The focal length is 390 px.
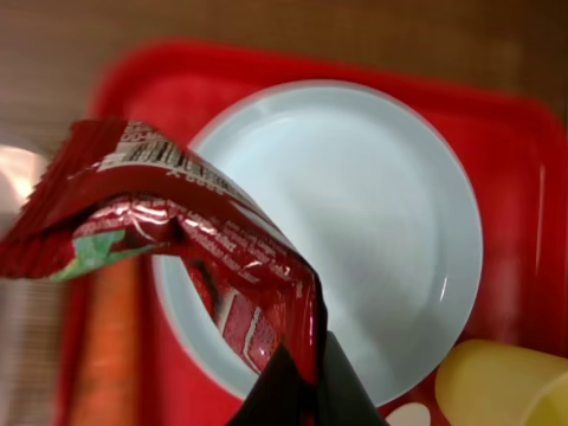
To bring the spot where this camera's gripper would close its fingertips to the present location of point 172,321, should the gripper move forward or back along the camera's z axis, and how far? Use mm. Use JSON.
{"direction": "forward", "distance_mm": 105}

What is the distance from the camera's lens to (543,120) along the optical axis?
237 mm

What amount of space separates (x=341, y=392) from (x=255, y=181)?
6.76 inches

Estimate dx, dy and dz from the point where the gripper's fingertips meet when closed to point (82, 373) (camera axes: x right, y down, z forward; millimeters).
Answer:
(-103, 43, 96)

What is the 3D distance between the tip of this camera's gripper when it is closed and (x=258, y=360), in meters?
0.015

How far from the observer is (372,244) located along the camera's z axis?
232 mm

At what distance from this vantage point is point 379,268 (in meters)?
0.231

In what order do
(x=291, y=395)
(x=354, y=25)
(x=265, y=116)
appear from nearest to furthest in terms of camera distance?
(x=291, y=395) → (x=265, y=116) → (x=354, y=25)

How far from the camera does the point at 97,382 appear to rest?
0.616ft

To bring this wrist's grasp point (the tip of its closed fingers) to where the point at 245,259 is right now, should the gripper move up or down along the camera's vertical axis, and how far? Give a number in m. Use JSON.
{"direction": "up", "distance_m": 0.024}

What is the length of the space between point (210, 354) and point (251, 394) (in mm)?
152

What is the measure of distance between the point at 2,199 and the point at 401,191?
8.82 inches

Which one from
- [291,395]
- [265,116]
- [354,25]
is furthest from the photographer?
[354,25]

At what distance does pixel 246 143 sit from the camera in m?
0.222

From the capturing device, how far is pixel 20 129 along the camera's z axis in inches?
8.58

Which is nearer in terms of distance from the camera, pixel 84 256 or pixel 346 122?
pixel 84 256

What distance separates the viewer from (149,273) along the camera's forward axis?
0.709 ft

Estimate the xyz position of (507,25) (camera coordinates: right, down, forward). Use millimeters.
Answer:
(155, -131, 254)

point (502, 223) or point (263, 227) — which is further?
point (502, 223)

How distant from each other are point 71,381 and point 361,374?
6.03 inches

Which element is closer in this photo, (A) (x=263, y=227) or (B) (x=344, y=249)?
(A) (x=263, y=227)

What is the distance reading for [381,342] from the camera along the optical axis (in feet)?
0.747

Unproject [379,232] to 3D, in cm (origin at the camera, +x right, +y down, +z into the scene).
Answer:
(5.9, 1.2, 23.3)

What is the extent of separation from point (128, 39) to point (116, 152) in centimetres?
17.4

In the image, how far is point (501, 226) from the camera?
244 mm

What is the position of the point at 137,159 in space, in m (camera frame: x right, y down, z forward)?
(-0.031, -0.012, 0.085)

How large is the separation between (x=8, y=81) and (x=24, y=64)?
0.012 metres
